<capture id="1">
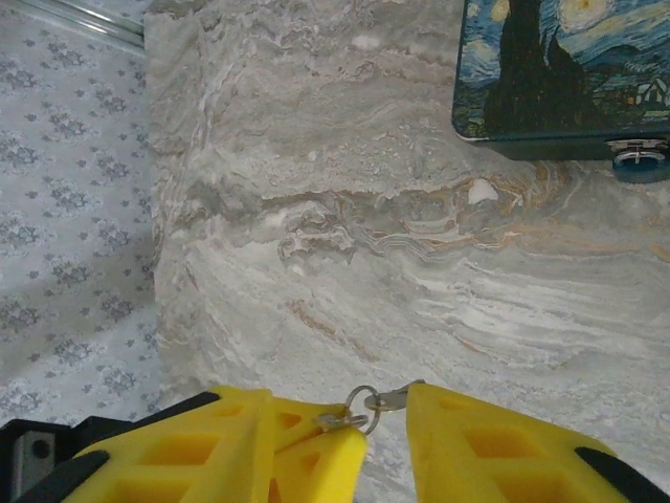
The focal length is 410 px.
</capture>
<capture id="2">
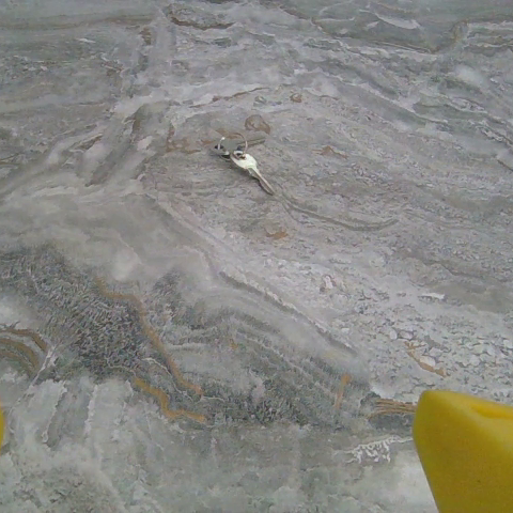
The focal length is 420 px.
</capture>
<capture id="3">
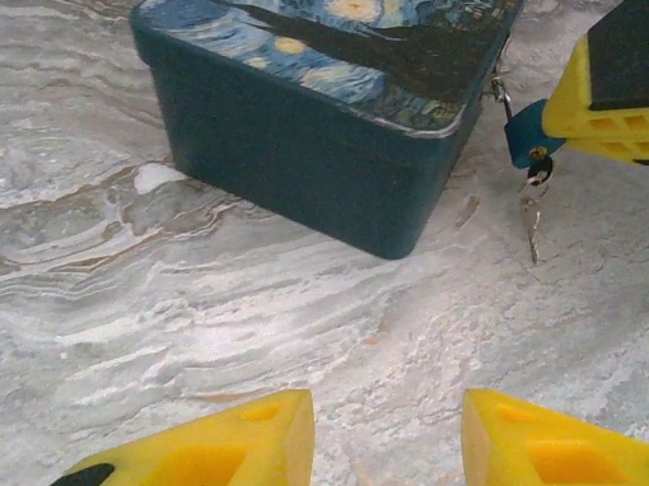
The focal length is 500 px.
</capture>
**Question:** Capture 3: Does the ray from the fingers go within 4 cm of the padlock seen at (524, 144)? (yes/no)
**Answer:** No.

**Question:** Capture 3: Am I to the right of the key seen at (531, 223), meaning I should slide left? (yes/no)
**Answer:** No.

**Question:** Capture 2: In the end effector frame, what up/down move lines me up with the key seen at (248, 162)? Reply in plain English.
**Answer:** The up/down move of the end effector in its own frame that lines it up with the key seen at (248, 162) is 2.4 cm up.

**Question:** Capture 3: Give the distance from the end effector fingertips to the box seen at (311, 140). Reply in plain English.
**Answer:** The box seen at (311, 140) sits 11.7 cm from the gripper's fingertips.

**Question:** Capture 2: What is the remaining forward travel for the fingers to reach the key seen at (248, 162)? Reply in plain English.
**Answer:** The along-axis distance from the fingertips to the key seen at (248, 162) works out to 13.8 cm.

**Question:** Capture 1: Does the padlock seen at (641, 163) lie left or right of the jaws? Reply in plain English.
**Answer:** Aligning the TCP with the padlock seen at (641, 163) requires a shift to the right.

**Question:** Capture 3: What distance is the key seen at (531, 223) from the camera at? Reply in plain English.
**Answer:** The key seen at (531, 223) has a depth from the camera of 24.2 cm.

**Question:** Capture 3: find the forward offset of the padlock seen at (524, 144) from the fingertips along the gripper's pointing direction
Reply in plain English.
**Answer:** The approach depth from the fingertips to the padlock seen at (524, 144) is about 15.2 cm.

